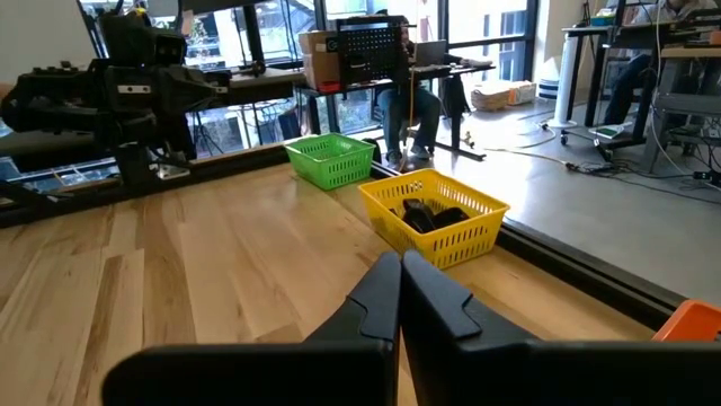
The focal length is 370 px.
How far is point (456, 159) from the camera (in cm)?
321.7
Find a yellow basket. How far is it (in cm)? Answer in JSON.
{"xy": [462, 241], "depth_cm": 37.5}
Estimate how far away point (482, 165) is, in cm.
304.4
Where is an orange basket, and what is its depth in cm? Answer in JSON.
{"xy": [692, 325], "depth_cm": 22.9}
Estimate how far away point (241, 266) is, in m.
0.421
